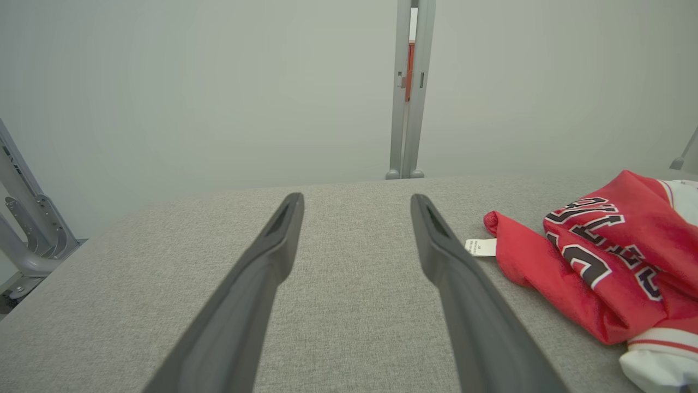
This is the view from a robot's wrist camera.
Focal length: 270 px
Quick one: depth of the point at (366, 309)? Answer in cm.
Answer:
22.8 centimetres
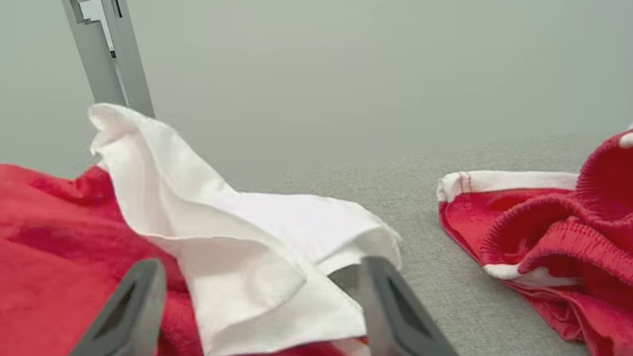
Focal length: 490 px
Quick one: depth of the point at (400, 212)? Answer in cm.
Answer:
32.9 centimetres
